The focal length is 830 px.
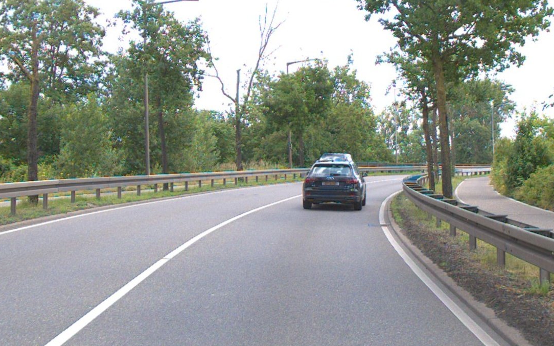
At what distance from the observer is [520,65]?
21.1 meters

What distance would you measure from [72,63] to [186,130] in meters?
18.3

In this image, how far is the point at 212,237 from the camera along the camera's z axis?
15.5 meters

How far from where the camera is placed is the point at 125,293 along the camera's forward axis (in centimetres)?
905

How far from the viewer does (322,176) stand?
929 inches

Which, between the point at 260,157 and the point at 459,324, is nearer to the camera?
the point at 459,324

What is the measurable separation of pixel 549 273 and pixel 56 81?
52439 mm

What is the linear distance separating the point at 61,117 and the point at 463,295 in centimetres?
4316

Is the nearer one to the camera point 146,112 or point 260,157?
point 146,112

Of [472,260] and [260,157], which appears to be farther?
[260,157]

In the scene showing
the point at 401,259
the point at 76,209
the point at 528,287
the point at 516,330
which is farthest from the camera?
the point at 76,209

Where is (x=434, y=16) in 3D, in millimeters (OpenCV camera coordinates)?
(3759, -3581, 19585)

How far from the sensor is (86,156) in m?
42.9

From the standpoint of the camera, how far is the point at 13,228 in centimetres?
1609

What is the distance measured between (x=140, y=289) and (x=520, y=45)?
14.3 metres

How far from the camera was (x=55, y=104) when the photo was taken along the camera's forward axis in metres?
59.1

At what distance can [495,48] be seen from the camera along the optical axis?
21.0m

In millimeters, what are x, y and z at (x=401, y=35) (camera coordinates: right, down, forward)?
(3271, -3452, 21602)

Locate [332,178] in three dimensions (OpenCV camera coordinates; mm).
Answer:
(1600, 161, 23593)

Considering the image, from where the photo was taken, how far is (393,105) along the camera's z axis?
32.3 metres

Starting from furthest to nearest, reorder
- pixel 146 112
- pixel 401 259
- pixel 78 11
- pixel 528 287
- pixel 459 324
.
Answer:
pixel 78 11
pixel 146 112
pixel 401 259
pixel 528 287
pixel 459 324

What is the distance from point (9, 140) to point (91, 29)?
11.7m

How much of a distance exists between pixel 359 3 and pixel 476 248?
30.4ft
